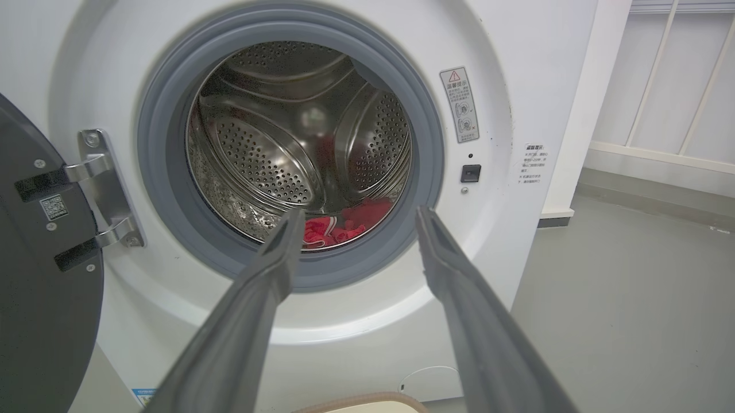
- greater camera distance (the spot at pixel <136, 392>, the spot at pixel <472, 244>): The spot at pixel <136, 392>.
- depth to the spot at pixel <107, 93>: 26.3 centimeters.
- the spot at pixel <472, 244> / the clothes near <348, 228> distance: 22.9 centimeters.
